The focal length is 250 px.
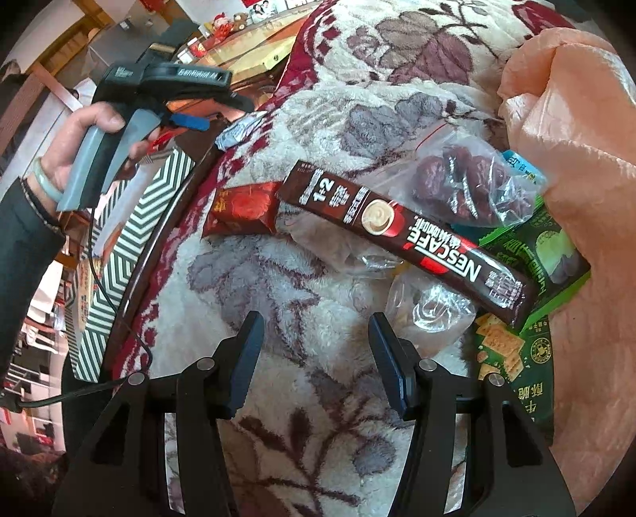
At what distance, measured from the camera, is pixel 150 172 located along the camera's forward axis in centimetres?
33.7

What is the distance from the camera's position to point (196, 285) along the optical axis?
18.2 centimetres

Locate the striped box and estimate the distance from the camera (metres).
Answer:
(131, 255), 0.226 metres

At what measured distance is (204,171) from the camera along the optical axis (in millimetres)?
285

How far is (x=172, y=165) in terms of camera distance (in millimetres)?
239

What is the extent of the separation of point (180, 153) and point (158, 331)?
0.203 metres

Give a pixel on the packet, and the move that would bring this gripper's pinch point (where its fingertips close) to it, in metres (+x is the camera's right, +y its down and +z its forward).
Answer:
[239, 133], offset (-0.093, -0.190, 0.131)

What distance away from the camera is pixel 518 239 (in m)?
0.092

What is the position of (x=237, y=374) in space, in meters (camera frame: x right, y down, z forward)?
(-0.027, 0.039, 0.076)

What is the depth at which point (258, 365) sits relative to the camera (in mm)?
147

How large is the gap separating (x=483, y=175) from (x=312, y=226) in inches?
4.09

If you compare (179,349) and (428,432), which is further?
(179,349)

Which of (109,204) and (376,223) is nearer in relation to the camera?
(376,223)

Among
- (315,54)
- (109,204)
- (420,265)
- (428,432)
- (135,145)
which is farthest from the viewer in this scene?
(109,204)

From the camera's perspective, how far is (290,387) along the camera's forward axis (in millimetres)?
134

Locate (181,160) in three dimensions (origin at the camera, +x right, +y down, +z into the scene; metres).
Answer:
(-0.160, -0.121, 0.248)

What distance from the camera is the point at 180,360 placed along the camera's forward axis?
0.172 meters

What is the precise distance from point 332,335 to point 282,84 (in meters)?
0.383
